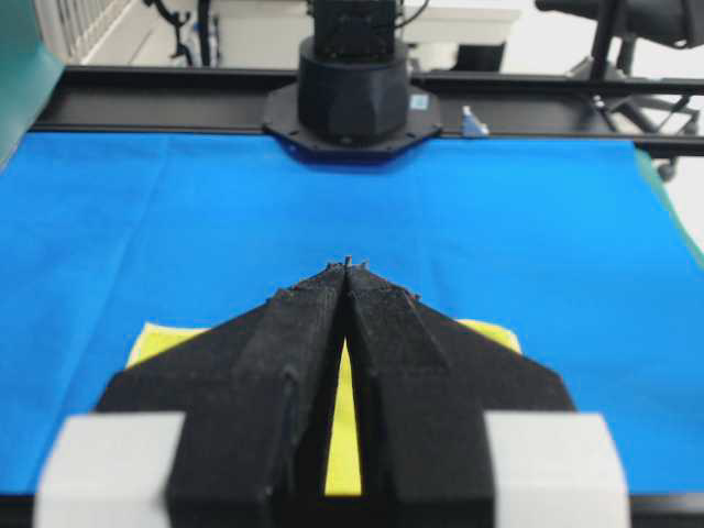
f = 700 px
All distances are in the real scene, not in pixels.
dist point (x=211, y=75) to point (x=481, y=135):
0.33 meters.
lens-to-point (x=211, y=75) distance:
0.83 meters.
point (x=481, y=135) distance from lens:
0.74 meters.
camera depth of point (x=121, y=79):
0.83 meters.
